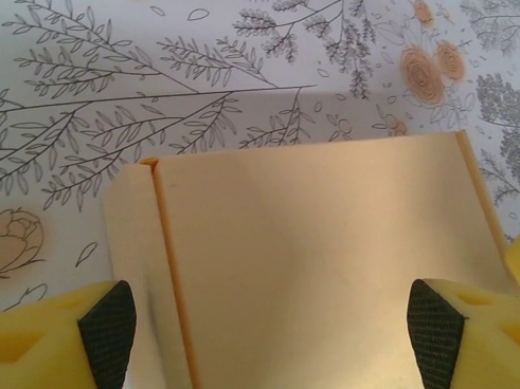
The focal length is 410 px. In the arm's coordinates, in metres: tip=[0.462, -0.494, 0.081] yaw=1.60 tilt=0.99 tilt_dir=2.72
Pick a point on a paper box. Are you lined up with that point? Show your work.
Paper box: pixel (312, 244)
Spot straight below the gripper: (240, 302)
Error right in the image ~ 0.023 m
Error up in the image ~ 0.016 m
Image right, in the arm's axes = (cos(yaw), sin(yaw)) = (cos(1.60), sin(1.60)) = (-0.029, 1.000)
Image up, in the arm's axes = (-sin(yaw), cos(yaw)) = (-1.000, -0.029)
Move = error right * image right + error up * image up = 0.023 * (-0.029, 1.000) + 0.016 * (-1.000, -0.029) = (-0.017, 0.023) m
Goal = tip + move = (0.462, -0.494) + (-0.017, 0.023) = (0.445, -0.471) m
Distance to move = sqrt((-0.017)**2 + 0.023**2) = 0.029 m
Lined up (within 0.02 m)? 0.029 >= 0.02, so no
